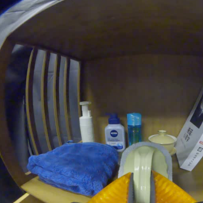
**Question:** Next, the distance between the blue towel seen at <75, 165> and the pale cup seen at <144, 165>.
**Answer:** About 5.7 inches.

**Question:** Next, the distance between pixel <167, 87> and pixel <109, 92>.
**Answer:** About 7.8 inches.

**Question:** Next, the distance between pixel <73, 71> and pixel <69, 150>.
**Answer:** About 12.6 inches.

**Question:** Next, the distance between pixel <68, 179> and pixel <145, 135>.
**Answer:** About 12.2 inches.

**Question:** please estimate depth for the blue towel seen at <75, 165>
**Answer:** About 8.2 inches.

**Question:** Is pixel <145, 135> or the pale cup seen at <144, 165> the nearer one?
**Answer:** The pale cup seen at <144, 165>.

